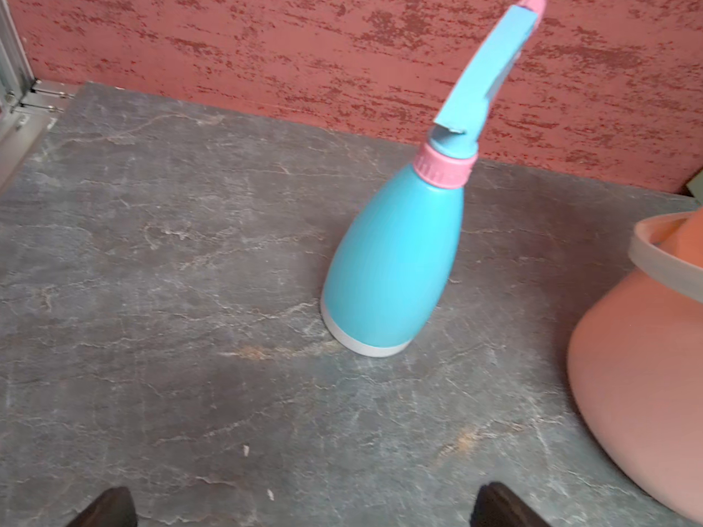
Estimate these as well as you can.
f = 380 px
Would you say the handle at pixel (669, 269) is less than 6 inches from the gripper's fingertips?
No.

